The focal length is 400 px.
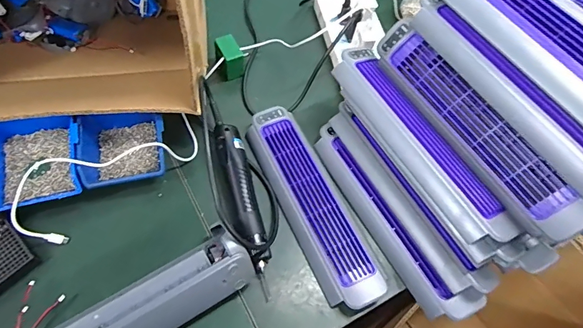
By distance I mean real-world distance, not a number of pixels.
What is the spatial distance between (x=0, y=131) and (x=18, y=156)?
0.142 ft

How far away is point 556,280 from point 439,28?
0.783 meters

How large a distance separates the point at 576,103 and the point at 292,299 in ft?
1.238

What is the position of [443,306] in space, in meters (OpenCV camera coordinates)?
(0.180, 0.171, 0.511)

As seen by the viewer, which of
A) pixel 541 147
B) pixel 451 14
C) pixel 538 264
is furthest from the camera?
pixel 538 264

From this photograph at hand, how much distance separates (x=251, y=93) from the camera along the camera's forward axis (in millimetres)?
680

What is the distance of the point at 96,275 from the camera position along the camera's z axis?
20.20 inches

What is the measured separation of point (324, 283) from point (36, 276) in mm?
372

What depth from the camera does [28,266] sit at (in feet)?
1.628

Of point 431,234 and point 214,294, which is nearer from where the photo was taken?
point 214,294

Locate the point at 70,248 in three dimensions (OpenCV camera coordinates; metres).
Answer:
(-0.299, 0.114, 0.523)

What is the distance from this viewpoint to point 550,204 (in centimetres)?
43.9

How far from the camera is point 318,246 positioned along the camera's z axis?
1.754ft

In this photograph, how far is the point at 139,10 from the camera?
66.2cm

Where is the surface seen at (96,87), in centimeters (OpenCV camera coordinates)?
(-30.7, -12.0, 60.2)

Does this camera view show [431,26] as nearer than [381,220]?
Yes

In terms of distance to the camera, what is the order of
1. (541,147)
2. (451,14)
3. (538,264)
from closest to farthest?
1. (541,147)
2. (451,14)
3. (538,264)

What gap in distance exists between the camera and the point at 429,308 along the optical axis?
51.8 centimetres

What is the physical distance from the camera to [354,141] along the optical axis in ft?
1.938

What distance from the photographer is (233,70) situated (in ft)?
2.155

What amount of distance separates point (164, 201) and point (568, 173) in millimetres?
477

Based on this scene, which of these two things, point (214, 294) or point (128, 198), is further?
point (128, 198)

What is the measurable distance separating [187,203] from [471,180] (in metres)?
0.366
